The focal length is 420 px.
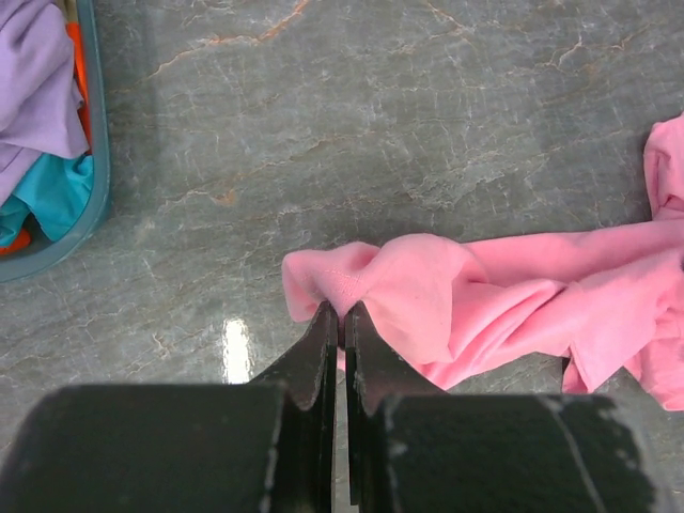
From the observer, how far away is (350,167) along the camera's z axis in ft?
1.281

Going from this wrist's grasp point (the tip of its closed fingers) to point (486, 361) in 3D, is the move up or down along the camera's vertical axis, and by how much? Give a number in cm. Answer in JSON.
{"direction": "down", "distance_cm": 6.7}

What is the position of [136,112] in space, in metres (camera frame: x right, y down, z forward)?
(-0.190, -0.131, 0.373)

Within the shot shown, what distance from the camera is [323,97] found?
1.290 feet

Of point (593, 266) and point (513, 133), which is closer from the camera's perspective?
point (593, 266)

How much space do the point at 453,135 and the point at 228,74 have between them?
0.722 feet

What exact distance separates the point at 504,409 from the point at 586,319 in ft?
1.205

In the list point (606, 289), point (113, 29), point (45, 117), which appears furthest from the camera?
point (113, 29)

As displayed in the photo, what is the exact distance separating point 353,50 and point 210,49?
0.134m

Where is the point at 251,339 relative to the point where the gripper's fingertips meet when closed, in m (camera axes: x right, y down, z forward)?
(-0.083, 0.053, 0.219)

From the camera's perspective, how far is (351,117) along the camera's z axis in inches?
15.53

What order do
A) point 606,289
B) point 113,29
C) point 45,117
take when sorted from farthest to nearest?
point 113,29 > point 606,289 > point 45,117

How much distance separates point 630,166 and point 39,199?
0.526 meters

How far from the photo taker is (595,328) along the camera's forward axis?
353 millimetres

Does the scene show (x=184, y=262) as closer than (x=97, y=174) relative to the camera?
No

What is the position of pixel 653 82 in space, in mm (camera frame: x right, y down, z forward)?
(320, -183, 433)

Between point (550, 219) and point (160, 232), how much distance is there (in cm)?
36.6

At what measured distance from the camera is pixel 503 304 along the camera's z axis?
0.335 metres

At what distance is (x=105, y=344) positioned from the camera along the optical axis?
0.355 meters

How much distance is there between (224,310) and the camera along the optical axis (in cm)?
36.8

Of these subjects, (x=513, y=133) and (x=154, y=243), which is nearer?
(x=154, y=243)

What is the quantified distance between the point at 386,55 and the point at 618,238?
28.2 centimetres

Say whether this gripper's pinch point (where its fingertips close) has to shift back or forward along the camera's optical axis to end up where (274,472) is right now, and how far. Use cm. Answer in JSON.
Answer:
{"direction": "back", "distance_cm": 11.1}

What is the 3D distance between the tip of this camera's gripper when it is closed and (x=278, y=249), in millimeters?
237

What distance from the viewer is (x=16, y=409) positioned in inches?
13.51

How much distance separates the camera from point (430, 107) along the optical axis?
404mm

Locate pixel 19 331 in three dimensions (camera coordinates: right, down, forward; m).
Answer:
(-0.276, 0.062, 0.348)
